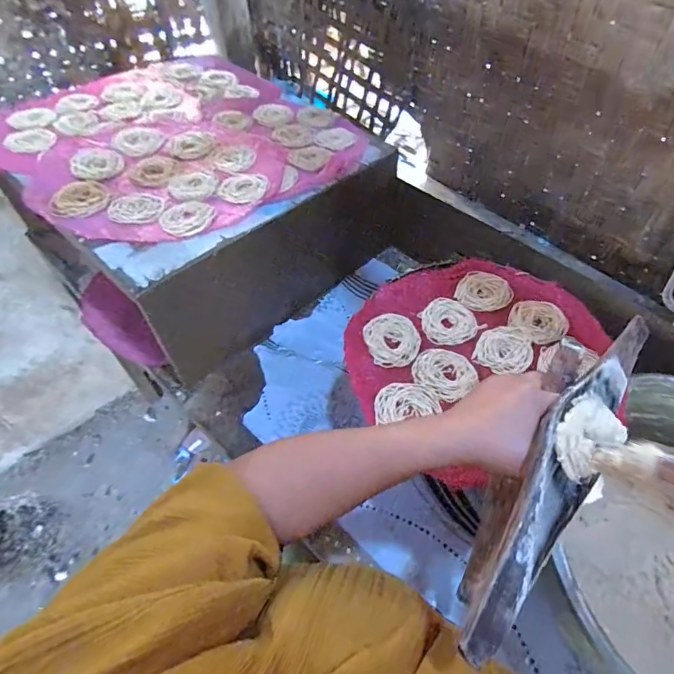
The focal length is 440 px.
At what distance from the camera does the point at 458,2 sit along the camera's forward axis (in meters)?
0.723

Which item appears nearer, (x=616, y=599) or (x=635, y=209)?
(x=616, y=599)

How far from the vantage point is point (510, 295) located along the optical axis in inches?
24.10

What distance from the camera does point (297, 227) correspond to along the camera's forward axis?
29.58 inches

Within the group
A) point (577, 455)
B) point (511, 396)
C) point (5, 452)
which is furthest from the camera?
point (5, 452)

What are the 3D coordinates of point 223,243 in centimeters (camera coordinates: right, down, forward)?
(-15.8, -14.0, 66.0)

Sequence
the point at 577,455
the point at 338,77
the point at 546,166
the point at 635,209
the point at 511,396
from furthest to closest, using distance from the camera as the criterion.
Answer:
1. the point at 338,77
2. the point at 546,166
3. the point at 635,209
4. the point at 511,396
5. the point at 577,455

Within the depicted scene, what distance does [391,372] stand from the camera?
54.6 cm

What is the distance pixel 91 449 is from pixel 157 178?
1.141m

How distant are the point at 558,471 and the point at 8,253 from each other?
1.282 m

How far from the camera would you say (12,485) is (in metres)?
1.521

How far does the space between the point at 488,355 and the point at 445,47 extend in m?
0.645

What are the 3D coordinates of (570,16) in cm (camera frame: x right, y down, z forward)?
(35.0, -48.1, 58.7)

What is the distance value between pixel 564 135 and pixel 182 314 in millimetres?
704

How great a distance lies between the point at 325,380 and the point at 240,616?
0.533 metres

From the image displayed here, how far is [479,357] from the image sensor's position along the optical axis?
551 millimetres

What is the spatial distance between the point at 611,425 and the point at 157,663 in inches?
11.54

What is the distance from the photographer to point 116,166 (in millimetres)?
768

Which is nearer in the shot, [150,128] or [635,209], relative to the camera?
[635,209]

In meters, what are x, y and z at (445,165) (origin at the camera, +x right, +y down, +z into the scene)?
(0.255, -0.396, 0.957)

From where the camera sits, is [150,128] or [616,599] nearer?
[616,599]

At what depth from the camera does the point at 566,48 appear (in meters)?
0.620

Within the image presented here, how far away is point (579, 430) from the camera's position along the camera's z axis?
286 millimetres
